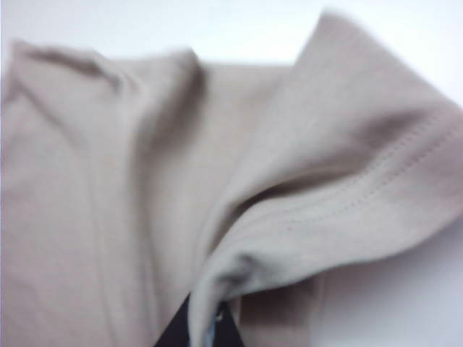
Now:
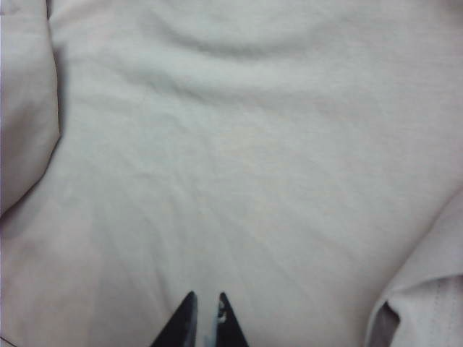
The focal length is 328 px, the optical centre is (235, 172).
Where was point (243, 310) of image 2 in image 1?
out of view
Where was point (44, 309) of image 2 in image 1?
out of view
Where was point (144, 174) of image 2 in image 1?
out of view
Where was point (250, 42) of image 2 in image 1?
out of view
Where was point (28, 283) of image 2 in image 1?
out of view
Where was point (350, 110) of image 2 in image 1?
[25, 193]
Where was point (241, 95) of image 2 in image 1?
out of view
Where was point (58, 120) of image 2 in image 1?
out of view
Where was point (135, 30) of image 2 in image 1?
out of view
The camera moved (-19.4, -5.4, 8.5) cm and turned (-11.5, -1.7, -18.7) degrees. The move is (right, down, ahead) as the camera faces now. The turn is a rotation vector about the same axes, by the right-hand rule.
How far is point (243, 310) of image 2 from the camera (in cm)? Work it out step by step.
Match in image 1: out of view, so can't triangulate
Depth ≈ 17.3 cm
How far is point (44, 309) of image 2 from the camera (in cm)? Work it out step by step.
Match in image 1: out of view, so can't triangulate
Depth ≈ 24.6 cm
